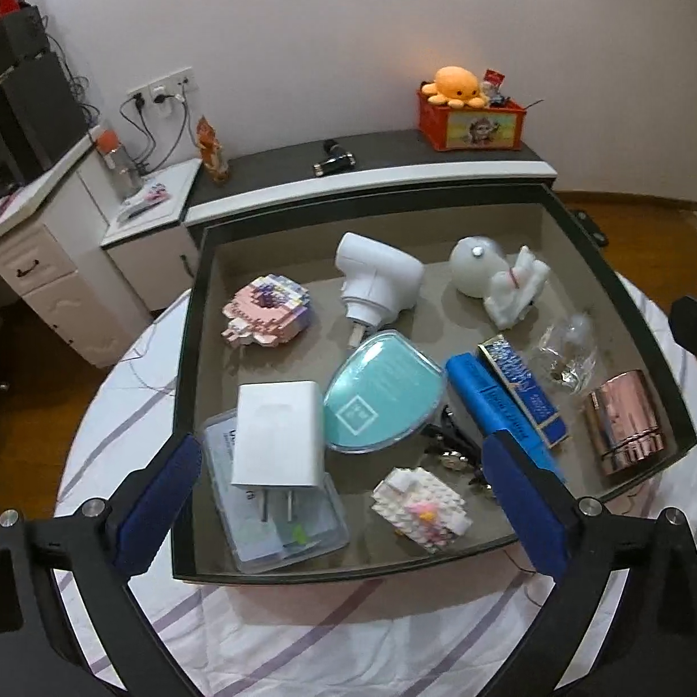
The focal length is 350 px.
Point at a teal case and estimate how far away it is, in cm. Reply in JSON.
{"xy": [384, 397], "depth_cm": 17.5}
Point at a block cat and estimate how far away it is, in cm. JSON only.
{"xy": [423, 508], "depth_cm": 12.8}
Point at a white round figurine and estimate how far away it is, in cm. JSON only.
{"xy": [503, 278], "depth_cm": 20.3}
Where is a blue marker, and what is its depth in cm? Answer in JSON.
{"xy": [494, 409], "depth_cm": 17.8}
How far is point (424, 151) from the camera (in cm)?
98.8
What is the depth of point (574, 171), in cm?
127.1
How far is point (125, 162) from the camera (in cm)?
93.6
